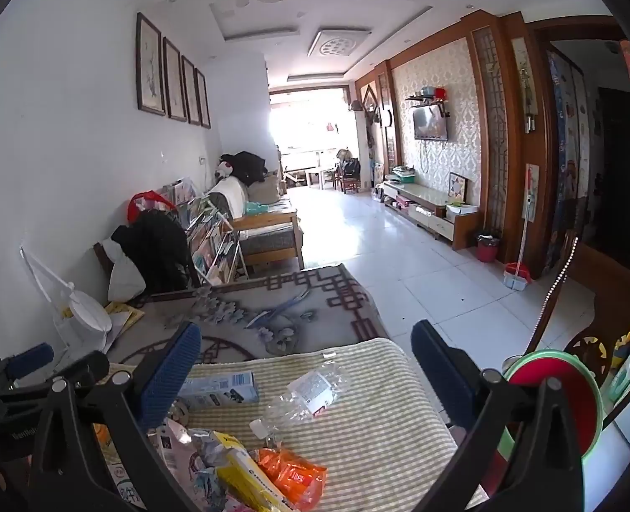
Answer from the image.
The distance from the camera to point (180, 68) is 1635 millimeters.
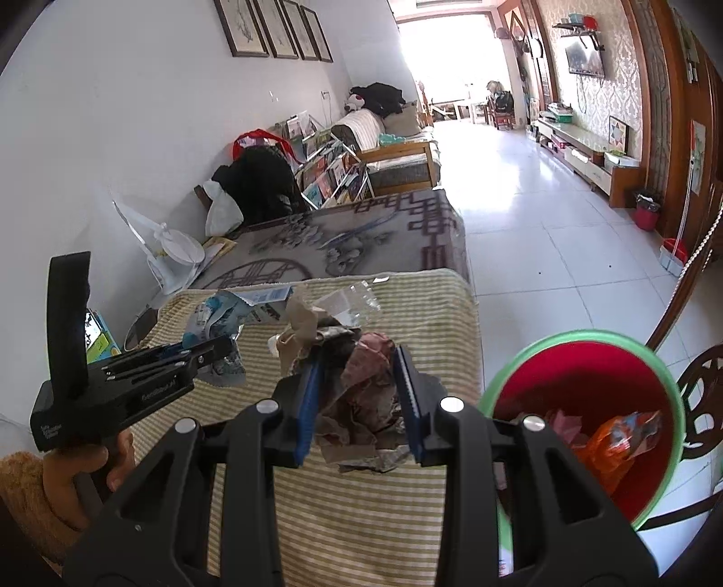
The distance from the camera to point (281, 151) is 1044 millimeters.
